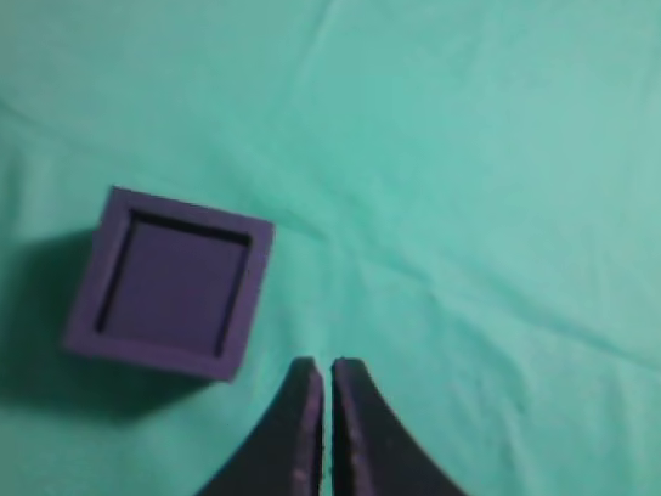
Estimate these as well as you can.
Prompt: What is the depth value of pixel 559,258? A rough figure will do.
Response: 39cm

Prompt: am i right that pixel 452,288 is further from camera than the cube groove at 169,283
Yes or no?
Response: yes

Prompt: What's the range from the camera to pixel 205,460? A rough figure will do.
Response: 35cm

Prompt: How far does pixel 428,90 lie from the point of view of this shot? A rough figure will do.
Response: 40cm

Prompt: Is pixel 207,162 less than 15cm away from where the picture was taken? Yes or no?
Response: no

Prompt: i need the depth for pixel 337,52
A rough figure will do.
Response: 40cm

